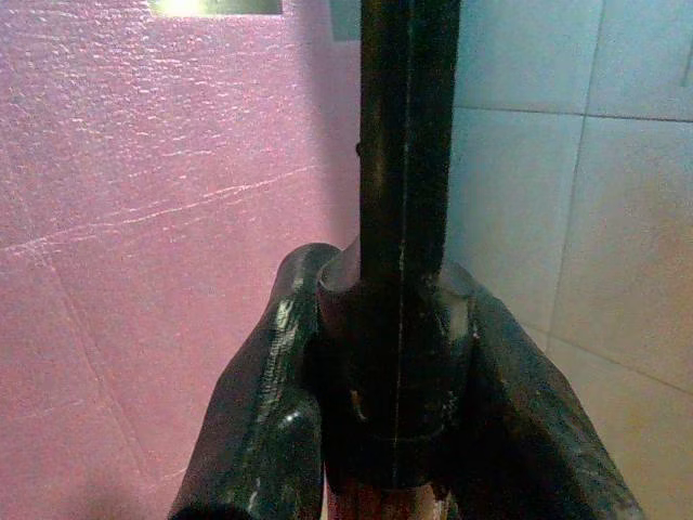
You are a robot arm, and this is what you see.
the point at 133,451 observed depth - 259 millimetres
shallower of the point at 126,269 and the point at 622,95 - The point at 126,269
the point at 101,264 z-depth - 220 millimetres
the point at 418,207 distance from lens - 55 millimetres
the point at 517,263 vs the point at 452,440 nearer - The point at 452,440
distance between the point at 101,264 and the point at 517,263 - 396 millimetres
